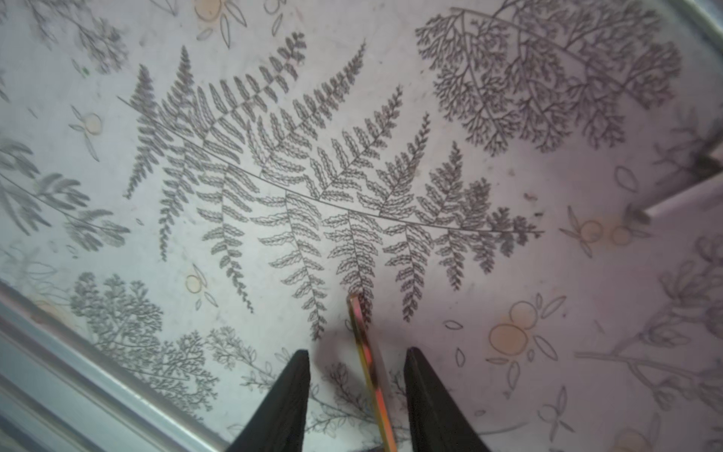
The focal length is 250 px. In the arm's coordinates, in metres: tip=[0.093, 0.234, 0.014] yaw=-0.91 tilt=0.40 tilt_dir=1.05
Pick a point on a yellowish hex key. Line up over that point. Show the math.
Yellowish hex key: pixel (369, 376)
Going straight down, the gripper lands at: (356, 357)
Offset right in the image ~ 0.005 m
Offset up in the image ~ -0.006 m
Image right, in the arm's axes = (cos(yaw), sin(yaw)) = (cos(-0.91), sin(-0.91)) = (0.614, -0.790)
Image up, in the arm's axes = (-sin(yaw), cos(yaw)) = (0.790, 0.614)
Move = offset right * image right + offset up * image up = 0.005 * (0.614, -0.790) + (-0.006) * (0.790, 0.614) = (-0.002, -0.008) m
Goal = tip + move = (0.093, 0.234) + (-0.002, -0.008) = (0.091, 0.226) m
Distance to move = sqrt((-0.002)**2 + (-0.008)**2) = 0.008 m
Lined up before moving (within 0.02 m)? 0.008 < 0.02, so yes
